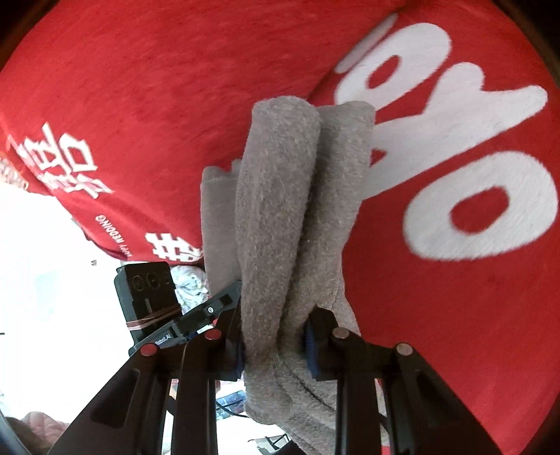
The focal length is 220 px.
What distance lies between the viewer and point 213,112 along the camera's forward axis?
0.198m

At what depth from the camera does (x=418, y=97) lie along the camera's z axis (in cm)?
11.1

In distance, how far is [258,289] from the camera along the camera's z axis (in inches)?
3.46

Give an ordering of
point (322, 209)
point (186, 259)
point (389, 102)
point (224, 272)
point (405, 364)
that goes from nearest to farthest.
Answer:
point (405, 364)
point (322, 209)
point (389, 102)
point (224, 272)
point (186, 259)

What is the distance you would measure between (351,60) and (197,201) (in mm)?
345

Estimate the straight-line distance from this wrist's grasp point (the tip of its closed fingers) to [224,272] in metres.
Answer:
0.084

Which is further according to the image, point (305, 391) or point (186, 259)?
point (186, 259)

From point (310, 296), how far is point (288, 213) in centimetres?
4.5

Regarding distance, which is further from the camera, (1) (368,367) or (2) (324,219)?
(2) (324,219)

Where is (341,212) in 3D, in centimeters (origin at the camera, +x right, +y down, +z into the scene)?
(3.1, -1.1, 9.5)

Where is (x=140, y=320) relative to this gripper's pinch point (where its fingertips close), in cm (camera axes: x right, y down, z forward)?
(-13.3, 4.5, 4.3)

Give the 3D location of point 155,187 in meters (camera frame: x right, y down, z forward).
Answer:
(-0.205, -0.086, 0.327)

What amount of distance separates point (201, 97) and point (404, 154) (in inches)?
7.60

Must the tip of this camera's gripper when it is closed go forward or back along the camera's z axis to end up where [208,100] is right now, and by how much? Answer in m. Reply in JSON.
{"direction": "forward", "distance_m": 0.051}

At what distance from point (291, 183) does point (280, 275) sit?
1.50 inches

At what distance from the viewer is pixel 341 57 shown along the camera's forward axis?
16.1 centimetres

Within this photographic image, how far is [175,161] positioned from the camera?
270 millimetres

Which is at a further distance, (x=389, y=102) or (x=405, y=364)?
(x=389, y=102)

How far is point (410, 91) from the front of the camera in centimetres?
11.6

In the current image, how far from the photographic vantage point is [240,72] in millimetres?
153

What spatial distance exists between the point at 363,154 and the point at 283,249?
0.055 meters

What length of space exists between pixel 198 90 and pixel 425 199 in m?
0.218

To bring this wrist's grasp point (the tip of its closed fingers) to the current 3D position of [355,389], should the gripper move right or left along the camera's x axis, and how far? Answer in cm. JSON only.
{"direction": "right", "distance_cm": 2.6}

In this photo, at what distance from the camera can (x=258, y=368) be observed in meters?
0.092

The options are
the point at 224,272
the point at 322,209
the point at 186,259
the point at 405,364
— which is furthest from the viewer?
the point at 186,259

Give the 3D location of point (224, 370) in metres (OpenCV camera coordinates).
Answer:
(-0.018, 0.048, 0.065)

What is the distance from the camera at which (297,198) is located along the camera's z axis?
0.279 feet
